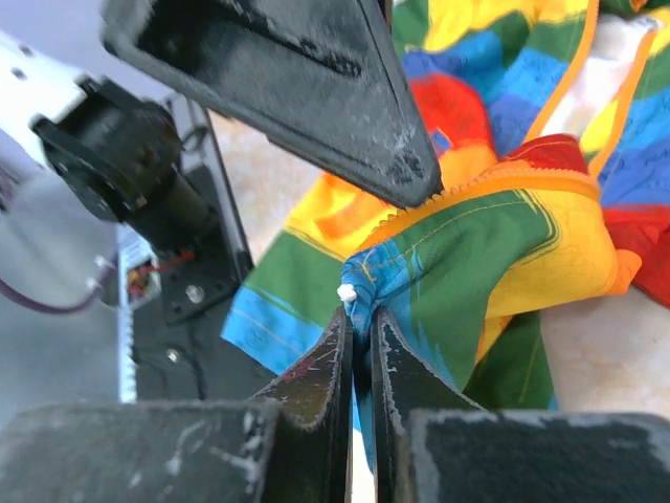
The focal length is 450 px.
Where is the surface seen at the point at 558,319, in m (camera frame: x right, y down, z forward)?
(0.140, 0.042, 0.270)

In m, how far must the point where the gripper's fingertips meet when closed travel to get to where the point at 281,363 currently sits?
0.180

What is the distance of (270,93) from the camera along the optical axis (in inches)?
4.59

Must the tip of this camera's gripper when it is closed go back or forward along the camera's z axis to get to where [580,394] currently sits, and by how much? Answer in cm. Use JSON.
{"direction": "forward", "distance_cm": 9.2}

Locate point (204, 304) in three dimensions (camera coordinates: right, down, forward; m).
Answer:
(-0.107, 0.044, 0.386)

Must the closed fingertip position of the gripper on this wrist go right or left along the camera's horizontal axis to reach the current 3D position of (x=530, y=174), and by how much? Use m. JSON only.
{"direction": "right", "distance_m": 0.059}

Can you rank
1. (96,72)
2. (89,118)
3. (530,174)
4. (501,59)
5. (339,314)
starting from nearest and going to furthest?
1. (339,314)
2. (530,174)
3. (89,118)
4. (501,59)
5. (96,72)

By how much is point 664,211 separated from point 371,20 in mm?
227

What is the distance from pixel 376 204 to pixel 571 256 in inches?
8.48

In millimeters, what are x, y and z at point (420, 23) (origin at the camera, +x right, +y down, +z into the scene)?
(100, -264, 518)

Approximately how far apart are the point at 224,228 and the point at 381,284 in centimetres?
32.7

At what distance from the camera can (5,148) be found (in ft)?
2.157

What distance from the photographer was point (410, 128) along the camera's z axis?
10.9 cm

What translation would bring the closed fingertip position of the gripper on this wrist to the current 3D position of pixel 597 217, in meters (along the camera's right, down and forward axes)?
(0.089, -0.034, 0.015)

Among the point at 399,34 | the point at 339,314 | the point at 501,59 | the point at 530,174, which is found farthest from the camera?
the point at 399,34

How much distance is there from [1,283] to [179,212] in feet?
0.442

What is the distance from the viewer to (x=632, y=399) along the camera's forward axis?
0.228 meters

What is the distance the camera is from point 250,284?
0.338 m

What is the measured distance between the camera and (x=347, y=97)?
0.113 m

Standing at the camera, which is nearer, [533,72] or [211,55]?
[211,55]

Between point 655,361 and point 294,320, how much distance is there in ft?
0.742

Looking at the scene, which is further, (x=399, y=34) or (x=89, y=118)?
(x=399, y=34)

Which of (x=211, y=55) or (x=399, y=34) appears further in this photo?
(x=399, y=34)

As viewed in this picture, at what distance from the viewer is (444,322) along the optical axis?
0.472ft

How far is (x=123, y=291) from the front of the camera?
0.447 meters

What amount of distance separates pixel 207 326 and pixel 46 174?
45.7cm

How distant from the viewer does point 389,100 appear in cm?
11.0
